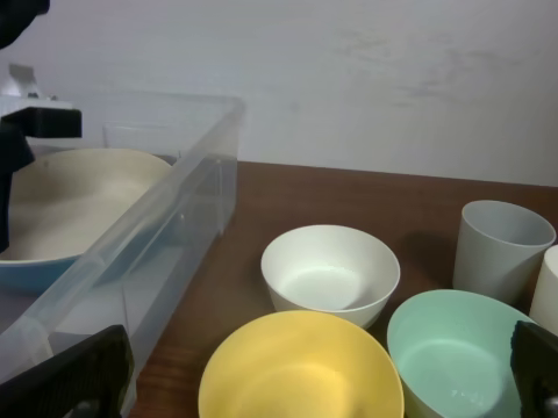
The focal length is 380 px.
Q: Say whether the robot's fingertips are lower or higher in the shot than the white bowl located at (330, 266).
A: Lower.
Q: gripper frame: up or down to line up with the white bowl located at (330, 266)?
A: Down.
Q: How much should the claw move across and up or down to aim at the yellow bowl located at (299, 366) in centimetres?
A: 1.1 centimetres left; 15.2 centimetres down.
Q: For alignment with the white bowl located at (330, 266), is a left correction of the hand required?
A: Nope.
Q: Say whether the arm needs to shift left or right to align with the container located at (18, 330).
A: Left.
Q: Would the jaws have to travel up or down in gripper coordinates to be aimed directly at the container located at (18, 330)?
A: Down.
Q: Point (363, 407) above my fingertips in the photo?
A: Nope.
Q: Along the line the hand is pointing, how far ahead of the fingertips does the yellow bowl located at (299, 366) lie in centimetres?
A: Roughly 13.3 centimetres.
